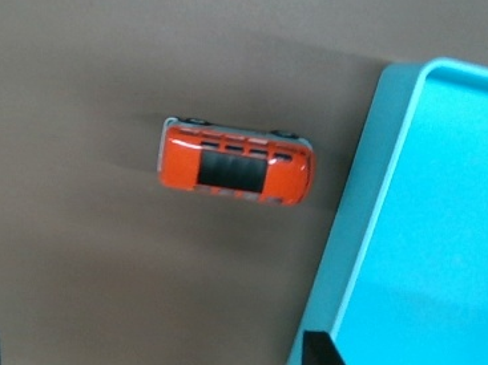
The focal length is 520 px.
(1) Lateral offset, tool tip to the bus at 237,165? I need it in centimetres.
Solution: My estimate is 4.7 centimetres to the right.
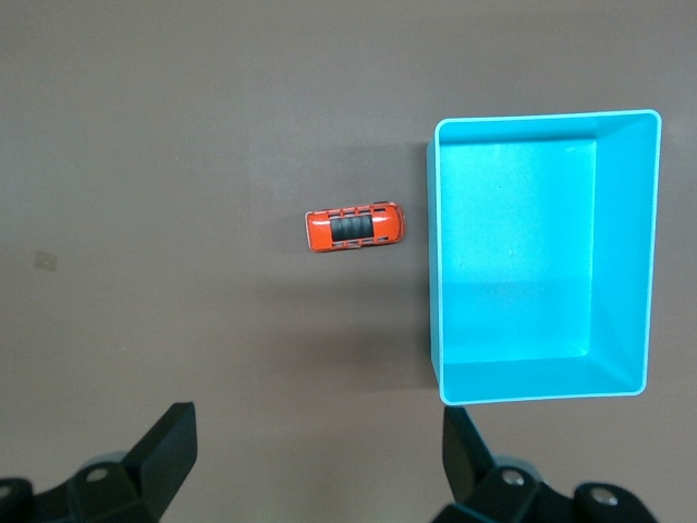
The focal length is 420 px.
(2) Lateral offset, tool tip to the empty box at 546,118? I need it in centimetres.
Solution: My estimate is 21.6 centimetres to the right.
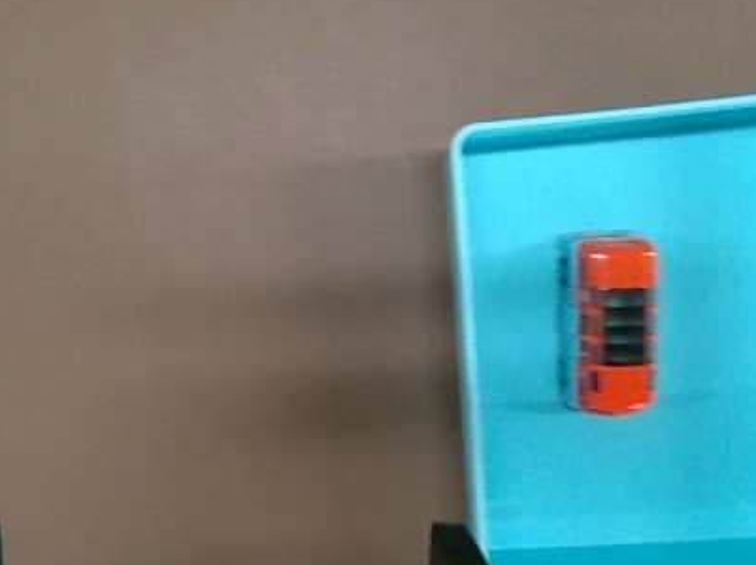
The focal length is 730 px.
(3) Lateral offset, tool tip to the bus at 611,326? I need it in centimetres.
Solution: My estimate is 22.8 centimetres to the right.
